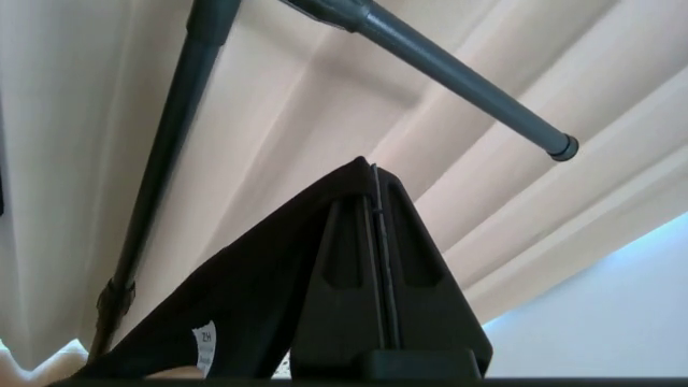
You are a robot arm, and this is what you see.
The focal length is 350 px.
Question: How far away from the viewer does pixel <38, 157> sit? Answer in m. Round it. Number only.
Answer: 0.46

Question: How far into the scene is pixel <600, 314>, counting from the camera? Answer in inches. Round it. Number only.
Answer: 34

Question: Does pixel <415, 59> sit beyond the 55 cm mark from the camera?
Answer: Nope.

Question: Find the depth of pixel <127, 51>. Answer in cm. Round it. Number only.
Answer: 44

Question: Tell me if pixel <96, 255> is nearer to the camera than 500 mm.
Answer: Nope.

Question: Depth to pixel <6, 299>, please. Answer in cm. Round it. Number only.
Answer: 69

